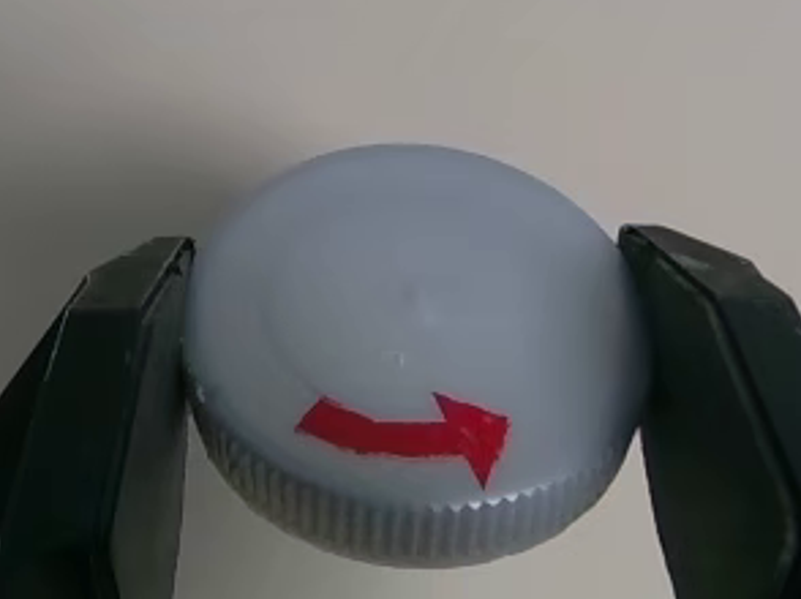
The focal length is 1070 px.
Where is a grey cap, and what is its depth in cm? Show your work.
Position in the image: (415, 355)
Edge pixels: (183, 356), (647, 356)
Apparent size = 647 − 183 = 464 px
Actual size ≈ 5.0 cm
Distance from the camera = focal length × actual size / apparent size = 1070 × 5.0 / 464 = 11.5 cm
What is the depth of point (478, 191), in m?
0.12
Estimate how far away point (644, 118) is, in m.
0.25
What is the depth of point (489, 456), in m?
0.10
